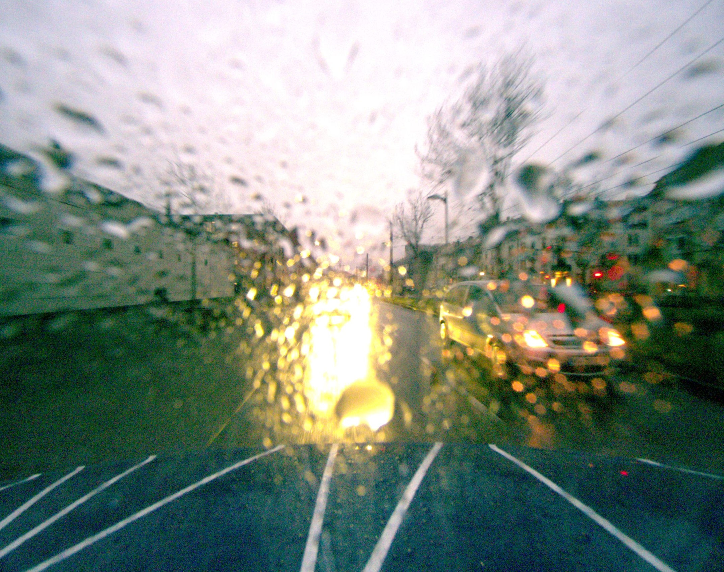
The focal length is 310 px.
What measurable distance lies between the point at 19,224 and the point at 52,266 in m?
2.03

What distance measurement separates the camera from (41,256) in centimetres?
1137

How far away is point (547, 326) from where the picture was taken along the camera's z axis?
17.7ft

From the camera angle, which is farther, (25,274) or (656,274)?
(656,274)

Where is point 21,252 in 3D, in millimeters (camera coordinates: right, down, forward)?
(-13040, -1265, 10586)

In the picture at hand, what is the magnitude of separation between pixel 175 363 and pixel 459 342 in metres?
6.11

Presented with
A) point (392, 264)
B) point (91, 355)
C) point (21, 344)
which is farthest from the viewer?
point (392, 264)

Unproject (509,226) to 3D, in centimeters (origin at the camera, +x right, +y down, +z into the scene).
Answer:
(3309, -1343, 7265)

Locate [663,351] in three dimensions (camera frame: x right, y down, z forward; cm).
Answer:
(615, 136, 683)

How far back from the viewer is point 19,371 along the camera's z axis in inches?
203

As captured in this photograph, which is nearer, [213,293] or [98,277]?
[98,277]

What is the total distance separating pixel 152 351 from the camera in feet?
23.4

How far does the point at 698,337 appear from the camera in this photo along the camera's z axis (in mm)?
8786

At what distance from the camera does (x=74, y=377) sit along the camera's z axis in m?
4.98

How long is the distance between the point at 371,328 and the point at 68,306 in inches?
531

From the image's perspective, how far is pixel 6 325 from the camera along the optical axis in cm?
1002

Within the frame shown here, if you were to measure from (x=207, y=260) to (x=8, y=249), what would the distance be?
16661mm

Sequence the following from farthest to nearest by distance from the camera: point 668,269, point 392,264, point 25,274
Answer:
point 668,269
point 392,264
point 25,274

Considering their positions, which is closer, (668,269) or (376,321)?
(376,321)

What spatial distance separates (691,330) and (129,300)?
2422 centimetres

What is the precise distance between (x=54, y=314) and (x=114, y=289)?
3.64 m

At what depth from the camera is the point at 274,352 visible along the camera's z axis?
301 inches

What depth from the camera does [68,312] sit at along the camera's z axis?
12.6m
